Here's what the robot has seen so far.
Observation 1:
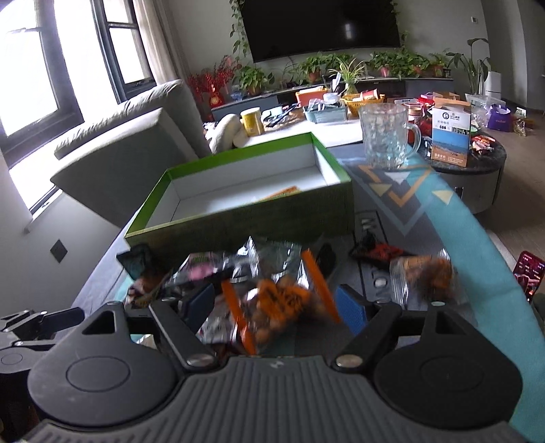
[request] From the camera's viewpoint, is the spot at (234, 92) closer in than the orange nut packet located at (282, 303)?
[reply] no
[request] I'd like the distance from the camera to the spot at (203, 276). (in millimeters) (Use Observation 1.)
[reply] 220 mm
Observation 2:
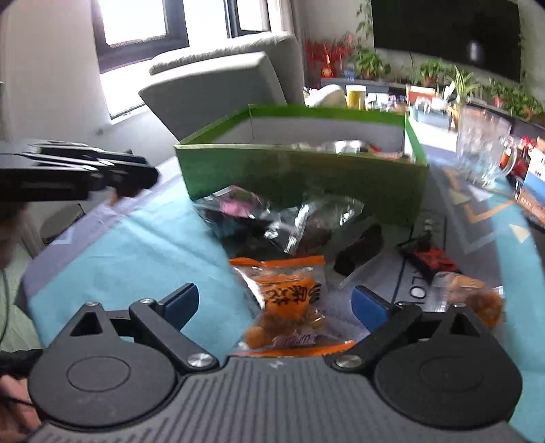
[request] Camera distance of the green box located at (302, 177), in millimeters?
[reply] 239 mm
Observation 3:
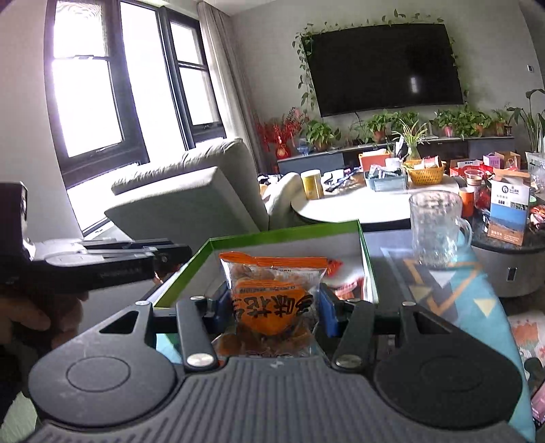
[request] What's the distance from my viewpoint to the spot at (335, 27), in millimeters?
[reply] 1941 mm
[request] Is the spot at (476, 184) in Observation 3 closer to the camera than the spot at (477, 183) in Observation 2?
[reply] no
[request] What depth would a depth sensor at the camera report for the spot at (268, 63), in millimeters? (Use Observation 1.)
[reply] 2213 mm
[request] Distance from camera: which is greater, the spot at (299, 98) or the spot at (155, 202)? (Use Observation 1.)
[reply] the spot at (299, 98)
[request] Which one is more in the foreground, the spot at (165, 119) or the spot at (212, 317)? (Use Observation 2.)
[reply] the spot at (212, 317)
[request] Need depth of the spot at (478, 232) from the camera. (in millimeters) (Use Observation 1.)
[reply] 231 mm
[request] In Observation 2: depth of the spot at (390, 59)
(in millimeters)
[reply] 1896 mm
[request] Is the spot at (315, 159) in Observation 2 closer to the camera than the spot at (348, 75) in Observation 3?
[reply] yes
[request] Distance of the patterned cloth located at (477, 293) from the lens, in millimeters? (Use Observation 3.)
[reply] 247 mm
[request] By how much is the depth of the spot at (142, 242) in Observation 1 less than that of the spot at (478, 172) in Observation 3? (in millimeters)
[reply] 502 mm
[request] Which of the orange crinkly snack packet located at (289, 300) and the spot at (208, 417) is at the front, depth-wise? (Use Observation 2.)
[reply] the spot at (208, 417)
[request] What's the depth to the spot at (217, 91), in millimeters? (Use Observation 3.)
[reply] 2221 mm
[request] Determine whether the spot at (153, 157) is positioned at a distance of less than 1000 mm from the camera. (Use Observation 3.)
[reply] no
